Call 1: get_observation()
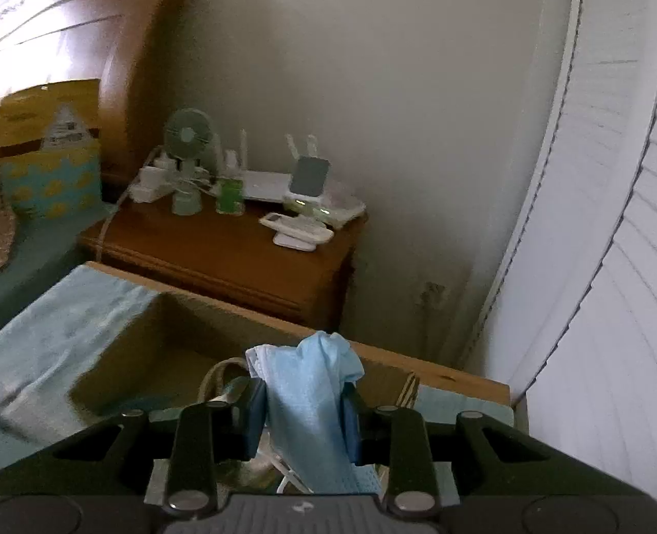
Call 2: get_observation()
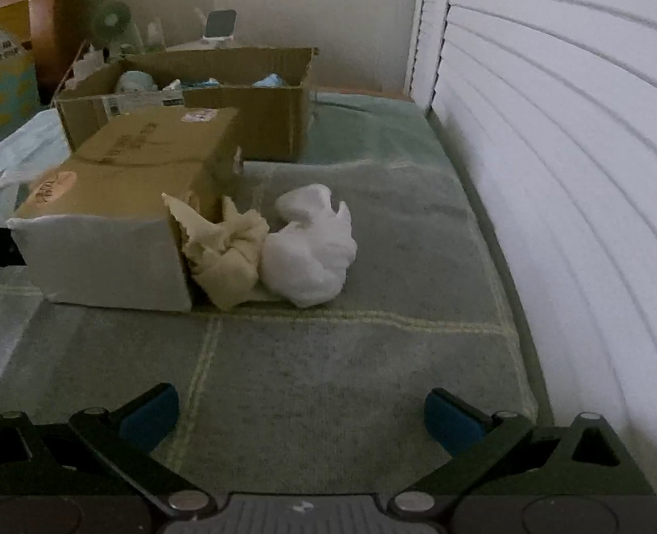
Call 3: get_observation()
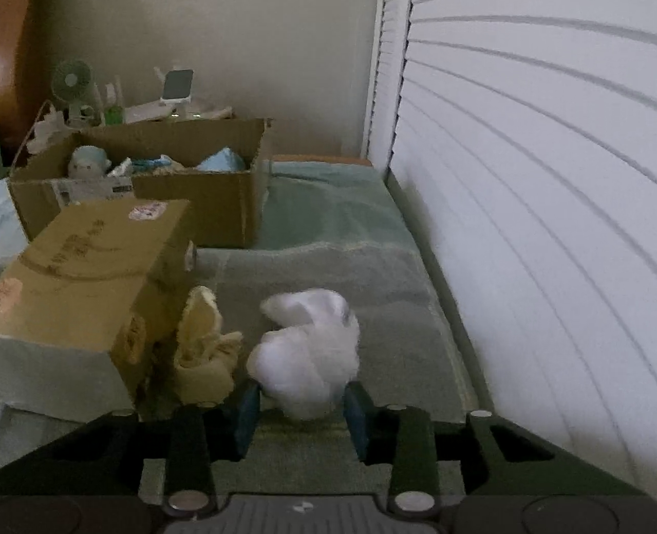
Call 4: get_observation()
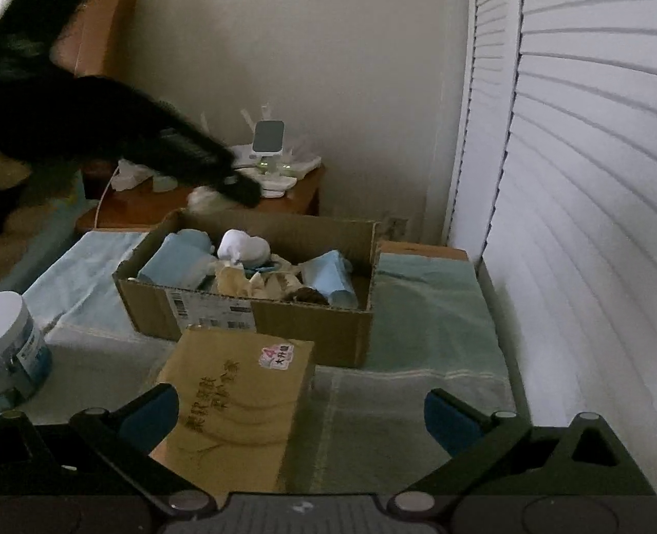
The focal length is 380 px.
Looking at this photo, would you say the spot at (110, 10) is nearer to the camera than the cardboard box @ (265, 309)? No
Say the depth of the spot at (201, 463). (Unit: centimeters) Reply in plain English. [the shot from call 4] The camera is 16.9 cm from the spot at (201, 463).
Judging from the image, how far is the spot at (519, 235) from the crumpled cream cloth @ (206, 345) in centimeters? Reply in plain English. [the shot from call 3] About 16.8 cm.
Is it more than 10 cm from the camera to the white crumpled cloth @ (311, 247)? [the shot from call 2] Yes
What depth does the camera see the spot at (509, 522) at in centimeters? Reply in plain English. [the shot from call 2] It's 4.3 cm away.
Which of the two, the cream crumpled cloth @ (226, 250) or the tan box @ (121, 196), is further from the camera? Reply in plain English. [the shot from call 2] Looks like the cream crumpled cloth.
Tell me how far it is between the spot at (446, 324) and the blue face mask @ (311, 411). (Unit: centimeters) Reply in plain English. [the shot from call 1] Looks like 89.7 cm.
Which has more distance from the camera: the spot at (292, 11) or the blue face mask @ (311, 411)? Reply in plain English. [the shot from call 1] I think the spot at (292, 11).
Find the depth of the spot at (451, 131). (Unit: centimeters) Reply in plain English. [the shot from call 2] Close to 38.7 cm.
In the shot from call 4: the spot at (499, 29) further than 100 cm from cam No
